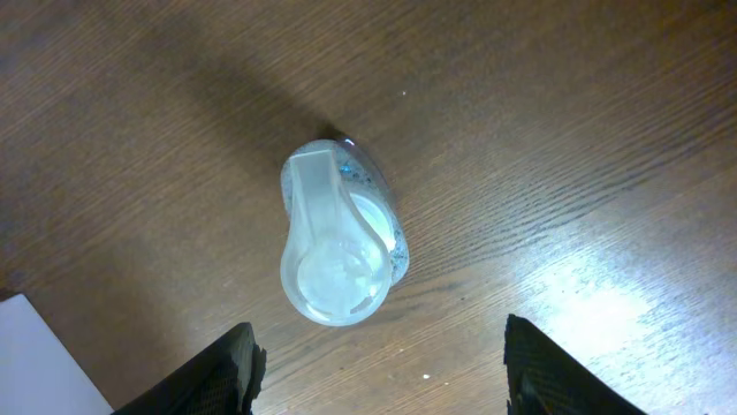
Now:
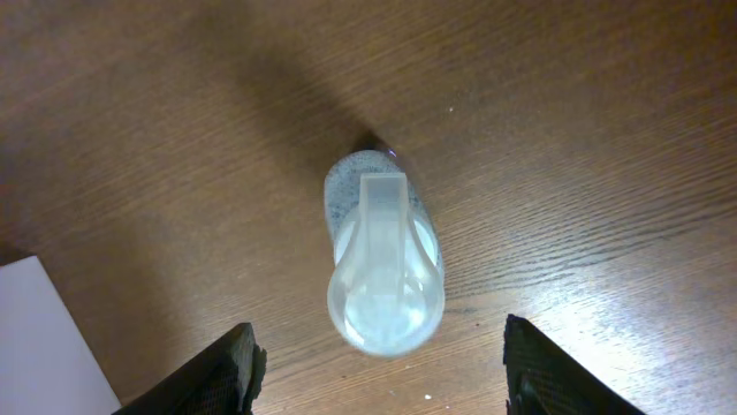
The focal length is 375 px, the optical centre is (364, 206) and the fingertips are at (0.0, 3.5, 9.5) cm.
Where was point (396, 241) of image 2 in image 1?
[334, 214]
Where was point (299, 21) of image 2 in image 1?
[245, 28]
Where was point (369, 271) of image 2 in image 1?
[314, 247]
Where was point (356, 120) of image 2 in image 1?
[314, 116]
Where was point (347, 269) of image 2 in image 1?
[293, 248]
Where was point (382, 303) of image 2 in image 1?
[331, 276]
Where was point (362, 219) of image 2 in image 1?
[298, 197]
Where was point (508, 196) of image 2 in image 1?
[471, 169]
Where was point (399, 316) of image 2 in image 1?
[349, 286]
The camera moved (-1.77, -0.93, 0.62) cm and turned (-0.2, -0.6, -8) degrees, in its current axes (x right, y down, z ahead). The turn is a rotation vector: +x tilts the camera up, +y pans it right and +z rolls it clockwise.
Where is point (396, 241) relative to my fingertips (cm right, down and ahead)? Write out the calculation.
In image 1: (334, 214)
Lens distortion: small
Corrected for the turn = (334, 214) rotated by (0.2, 0.6, 8) degrees = (337, 209)
Shift in x = 337 - 396 = -59 px
Pixels from centre = 337 - 364 = -27 px
Depth = (focal length × move right - pixels from centre × move ahead) / shift = (375 × (-1.77) - (-27) × 0.62) / (-59) = (-663.75 - (-16.74)) / (-59) = -647.01 / (-59) = 11.0 cm
Right of the camera = (x - centre x) × depth / focal length = (396 - 364) × 11.0 / 375 = 0.9 cm
Down from the camera = (y - centre y) × depth / focal length = (241 - 206) × 11.0 / 375 = 1.0 cm
From the fingertips = (right, down, depth) - fingertips = (0.9, 1.0, 11.0) - (0.0, 3.5, 9.5) = (0.9, -2.5, 1.5) cm
Between the fingers? no
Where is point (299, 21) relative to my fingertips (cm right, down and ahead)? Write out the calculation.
In image 1: (245, 28)
Lens distortion: small
Corrected for the turn = (245, 28) rotated by (0.2, 0.6, 8) degrees = (275, 12)
Shift in x = 275 - 299 = -24 px
Pixels from centre = 275 - 364 = -89 px
Depth = (focal length × move right - pixels from centre × move ahead) / shift = (375 × (-1.77) - (-89) × 0.62) / (-24) = (-663.75 - (-55.18)) / (-24) = -608.57 / (-24) = 25.4 cm
Right of the camera = (x - centre x) × depth / focal length = (299 - 364) × 25.4 / 375 = -4.4 cm
Down from the camera = (y - centre y) × depth / focal length = (21 - 206) × 25.4 / 375 = -12.5 cm
From the fingertips = (right, down, depth) - fingertips = (-4.4, -12.5, 25.4) - (0.0, 3.5, 9.5) = (-4.4, -16.0, 15.9) cm
Between the fingers? no
